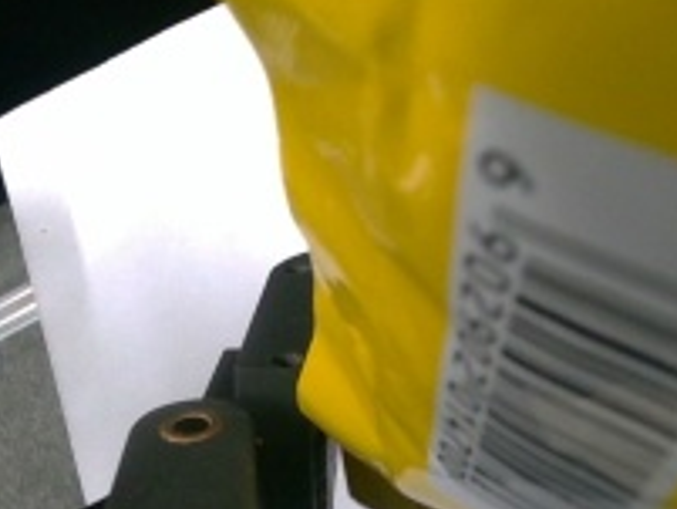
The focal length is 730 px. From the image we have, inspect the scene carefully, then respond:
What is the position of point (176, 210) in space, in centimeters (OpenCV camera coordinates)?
(-6.6, -1.8, 30.6)

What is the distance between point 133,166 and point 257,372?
0.258 m

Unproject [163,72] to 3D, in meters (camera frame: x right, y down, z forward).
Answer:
(-0.086, -0.090, 0.371)

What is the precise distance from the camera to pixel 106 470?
241 millimetres

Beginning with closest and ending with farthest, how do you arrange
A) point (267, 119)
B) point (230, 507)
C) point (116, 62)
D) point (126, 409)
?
1. point (230, 507)
2. point (126, 409)
3. point (267, 119)
4. point (116, 62)

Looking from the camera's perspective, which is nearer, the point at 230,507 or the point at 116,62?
the point at 230,507

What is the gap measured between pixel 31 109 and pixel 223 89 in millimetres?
106

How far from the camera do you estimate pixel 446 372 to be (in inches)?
2.62

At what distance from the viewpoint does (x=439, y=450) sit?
0.247 feet

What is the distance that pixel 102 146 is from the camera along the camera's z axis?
1.140ft

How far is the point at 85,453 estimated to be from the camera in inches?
9.77

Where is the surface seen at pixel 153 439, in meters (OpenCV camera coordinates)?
(-0.020, 0.020, 0.079)

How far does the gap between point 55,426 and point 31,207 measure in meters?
0.862

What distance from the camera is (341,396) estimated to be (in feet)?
0.263

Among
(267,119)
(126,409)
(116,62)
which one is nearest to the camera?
(126,409)

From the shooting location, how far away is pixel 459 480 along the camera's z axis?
0.076 m

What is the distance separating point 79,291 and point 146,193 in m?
0.051

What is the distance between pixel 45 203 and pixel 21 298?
3.361ft

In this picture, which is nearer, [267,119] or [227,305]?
[227,305]

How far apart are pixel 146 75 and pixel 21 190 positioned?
8.2 centimetres

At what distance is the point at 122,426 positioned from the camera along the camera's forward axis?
25.0cm

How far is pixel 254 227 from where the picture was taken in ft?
0.945
